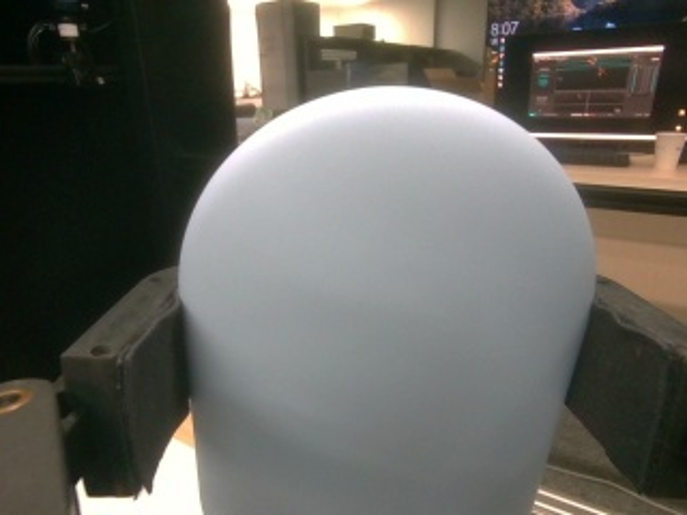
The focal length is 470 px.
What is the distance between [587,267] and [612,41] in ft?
5.819

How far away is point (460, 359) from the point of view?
77 mm

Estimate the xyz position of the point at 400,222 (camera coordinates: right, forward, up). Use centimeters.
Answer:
(0.9, 7.4, 0.6)

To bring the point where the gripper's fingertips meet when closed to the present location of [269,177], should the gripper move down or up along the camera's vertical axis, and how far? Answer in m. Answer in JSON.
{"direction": "up", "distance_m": 0.020}

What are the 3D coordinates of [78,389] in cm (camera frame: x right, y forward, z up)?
(-3.8, 6.5, -1.9)

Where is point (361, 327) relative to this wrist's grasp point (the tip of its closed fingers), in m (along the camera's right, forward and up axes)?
(-0.003, -0.037, -0.005)

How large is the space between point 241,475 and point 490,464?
0.046 m

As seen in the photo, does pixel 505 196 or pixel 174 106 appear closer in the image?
pixel 505 196

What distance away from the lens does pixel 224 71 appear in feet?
3.943

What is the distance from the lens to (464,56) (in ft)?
5.790

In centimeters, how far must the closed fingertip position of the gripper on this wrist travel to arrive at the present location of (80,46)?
132.5

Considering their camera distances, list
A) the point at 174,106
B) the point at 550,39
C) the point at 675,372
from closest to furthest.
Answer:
the point at 675,372, the point at 174,106, the point at 550,39

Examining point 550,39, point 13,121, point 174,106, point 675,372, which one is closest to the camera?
point 675,372

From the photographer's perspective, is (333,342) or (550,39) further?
(550,39)

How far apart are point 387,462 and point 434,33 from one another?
2021mm

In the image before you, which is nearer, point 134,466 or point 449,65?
point 134,466

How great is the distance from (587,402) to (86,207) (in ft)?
4.511

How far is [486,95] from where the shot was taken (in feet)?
5.726

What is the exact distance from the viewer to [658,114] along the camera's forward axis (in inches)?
59.67

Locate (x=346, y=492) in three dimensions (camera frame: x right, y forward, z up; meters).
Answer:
(0.001, 0.083, -0.042)

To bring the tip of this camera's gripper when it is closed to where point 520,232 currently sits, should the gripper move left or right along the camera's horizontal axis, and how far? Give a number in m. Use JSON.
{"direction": "right", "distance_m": 0.023}

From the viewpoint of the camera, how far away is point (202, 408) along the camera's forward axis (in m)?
0.089

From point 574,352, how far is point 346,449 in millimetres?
45

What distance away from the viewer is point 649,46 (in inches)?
57.52

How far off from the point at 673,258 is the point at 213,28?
1419mm

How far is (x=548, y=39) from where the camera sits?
1.581m

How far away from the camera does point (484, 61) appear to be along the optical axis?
1.766 metres
